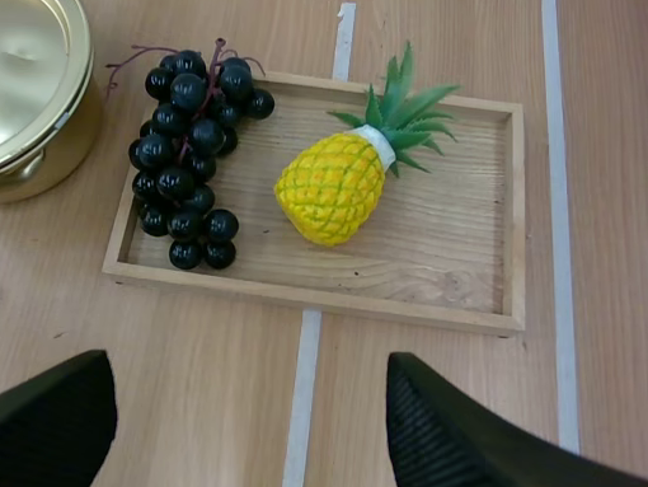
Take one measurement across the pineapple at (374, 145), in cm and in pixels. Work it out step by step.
Actual size ≈ 12.7 cm
Edges: (291, 221), (440, 86)
Size in the image = √((440 - 291)² + (221 - 86)²) = 201 px
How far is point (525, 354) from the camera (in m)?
0.315
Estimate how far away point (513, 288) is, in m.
0.303
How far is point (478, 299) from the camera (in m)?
0.317
